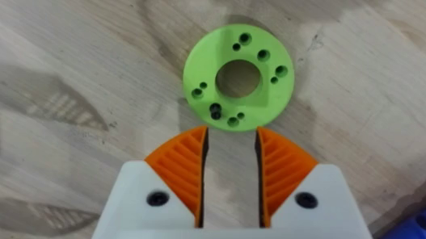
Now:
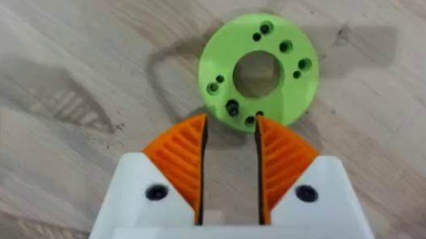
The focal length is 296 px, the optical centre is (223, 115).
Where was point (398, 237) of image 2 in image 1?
[361, 210]
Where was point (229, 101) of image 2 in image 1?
[212, 104]
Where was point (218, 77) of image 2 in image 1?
[202, 84]
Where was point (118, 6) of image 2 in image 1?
[102, 13]
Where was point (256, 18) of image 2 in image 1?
[236, 29]
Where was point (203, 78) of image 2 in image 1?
[187, 84]
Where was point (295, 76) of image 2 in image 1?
[272, 81]
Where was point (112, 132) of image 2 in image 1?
[106, 129]
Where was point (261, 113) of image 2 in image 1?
[242, 114]
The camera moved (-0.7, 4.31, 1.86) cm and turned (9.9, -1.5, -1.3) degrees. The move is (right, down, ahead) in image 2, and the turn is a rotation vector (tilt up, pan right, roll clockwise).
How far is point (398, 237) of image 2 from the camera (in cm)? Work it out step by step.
Match in image 1: (361, 210)
Lens distortion: small
With the camera's turn undone = (361, 210) rotated by (-9.9, 1.5, 1.3) degrees = (379, 276)
Parallax in y = 276 - 237 = 39 px
Pixels from centre = 276 - 115 = 161 px
Depth = (focal length · move down - pixels from centre · move ahead) / parallax = (296 · 4.31 - 161 · 1.86) / 39 = (1275.76 - 299.46) / 39 = 976.3 / 39 = 25.0 cm
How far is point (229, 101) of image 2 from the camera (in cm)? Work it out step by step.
Match in image 1: (212, 104)
Lens distortion: small
With the camera's turn undone = (212, 104) rotated by (-9.9, 1.5, 1.3) degrees = (219, 155)
Parallax in y = 155 - 101 = 54 px
Pixels from centre = 155 - 115 = 40 px
Depth = (focal length · move down - pixels from centre · move ahead) / parallax = (296 · 4.31 - 40 · 1.86) / 54 = (1275.76 - 74.4) / 54 = 1201.36 / 54 = 22.2 cm
